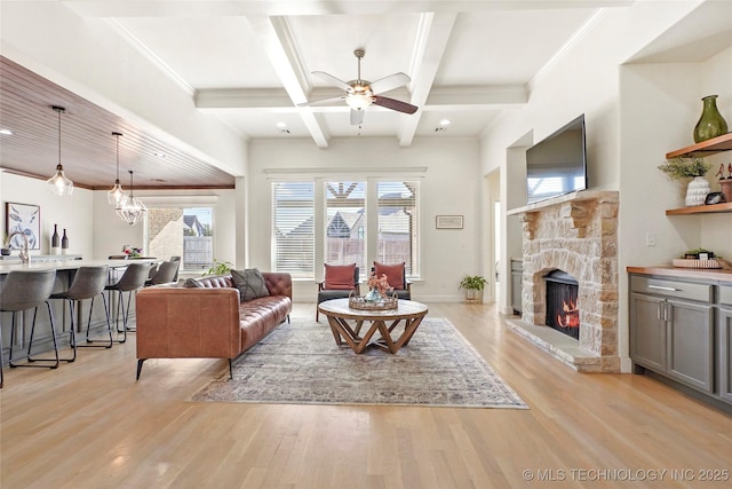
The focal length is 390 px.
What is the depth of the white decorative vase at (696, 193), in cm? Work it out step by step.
Endpoints: (697, 176), (697, 205)
Actual span ≈ 23.3 cm
Span in the image = 205 − 176 = 29 px
Depth = focal length × actual span ÷ span in the image = 390 × 23.3 ÷ 29 = 313.3 cm
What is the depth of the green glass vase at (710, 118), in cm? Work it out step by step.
Endpoints: (710, 94), (709, 139)
Actual span ≈ 34.7 cm
Span in the image = √((710 − 709)² + (139 − 94)²) = 45 px
Depth = focal length × actual span ÷ span in the image = 390 × 34.7 ÷ 45 = 300.7 cm
